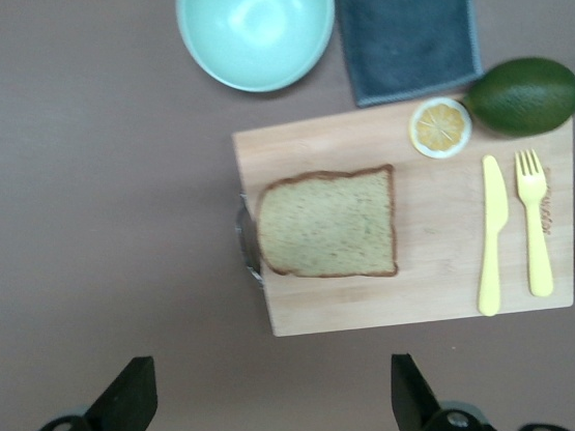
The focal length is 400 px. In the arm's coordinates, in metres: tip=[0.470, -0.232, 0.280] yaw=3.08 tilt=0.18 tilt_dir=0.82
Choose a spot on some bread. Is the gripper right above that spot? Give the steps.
Bread: pixel (324, 223)
Where the gripper would land: (316, 210)
Offset right in the picture: about 0.009 m
Offset up in the picture: about -0.013 m
Picture right, in the arm's axes = (cos(yaw), sin(yaw)) = (cos(3.08), sin(3.08)) = (-0.998, 0.062)
Picture up, in the arm's axes = (-sin(yaw), cos(yaw)) = (-0.062, -0.998)
Move = offset right * picture right + offset up * picture up = 0.009 * (-0.998, 0.062) + (-0.013) * (-0.062, -0.998) = (-0.008, 0.014) m
Target = tip + move = (0.470, -0.232) + (-0.008, 0.014) = (0.462, -0.218) m
Length of the move = sqrt((-0.008)^2 + 0.014^2) = 0.016 m
Lined up (within 0.02 m)? 0.016 < 0.02, so yes
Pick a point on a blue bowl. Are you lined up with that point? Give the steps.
Blue bowl: pixel (255, 22)
Where the gripper would land: (316, 210)
Offset right in the picture: about -0.060 m
Offset up in the picture: about 0.184 m
Picture right, in the arm's axes = (cos(yaw), sin(yaw)) = (cos(3.08), sin(3.08)) = (-0.998, 0.062)
Picture up, in the arm's axes = (-sin(yaw), cos(yaw)) = (-0.062, -0.998)
Move = offset right * picture right + offset up * picture up = -0.060 * (-0.998, 0.062) + 0.184 * (-0.062, -0.998) = (0.048, -0.187) m
Target = tip + move = (0.470, -0.232) + (0.048, -0.187) = (0.518, -0.419) m
Length of the move = sqrt(0.048^2 + (-0.187)^2) = 0.193 m
Lined up (within 0.02 m)? 0.193 >= 0.02, so no
